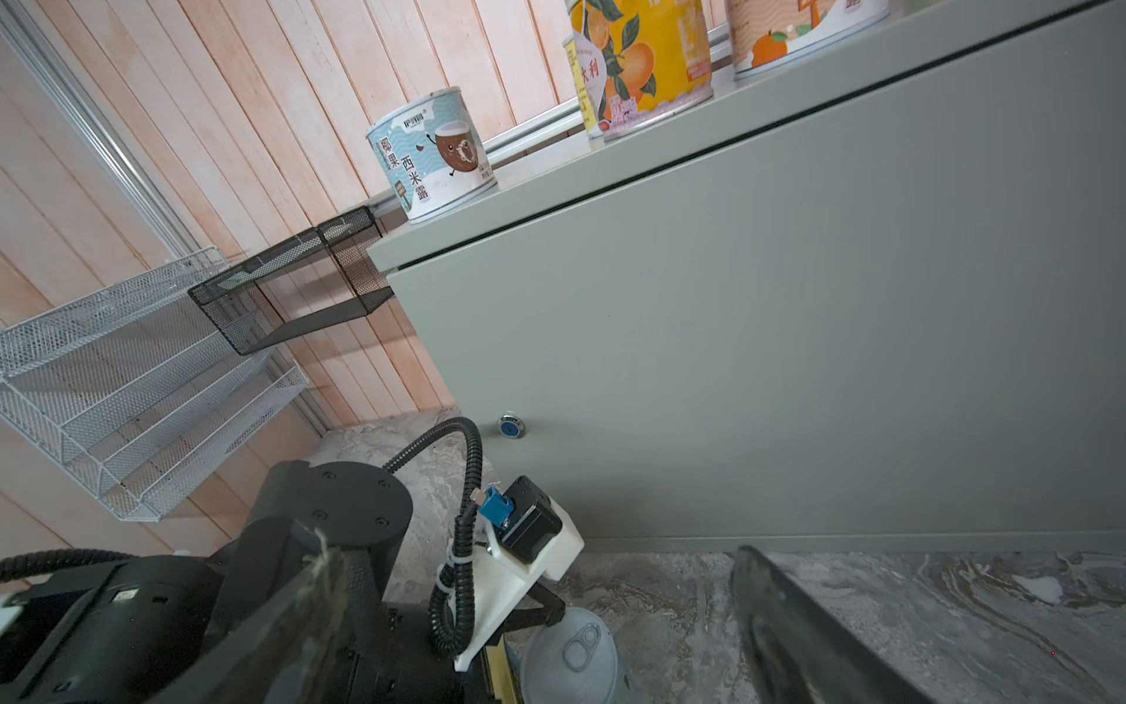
The coconut-label tin at (428,145) has a depth from the camera of 25.7cm.
Measured from the camera, the yellow tin at (643,52) is 19.7cm away.
The coconut-label tin at (428,145) is approximately 6.9cm in width.
